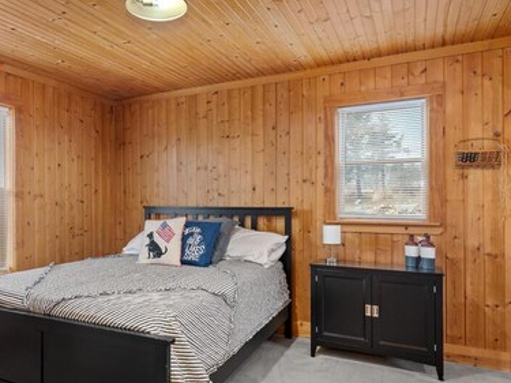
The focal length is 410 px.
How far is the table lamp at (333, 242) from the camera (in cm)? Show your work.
Edge pixels: (332, 224), (332, 265)
Actual size ≈ 34.9 cm
Size in pixels = 265 - 224 = 41 px
Distance from the camera = focal length · actual size / size in pixels = 410 · 34.9 / 41 = 349.0 cm
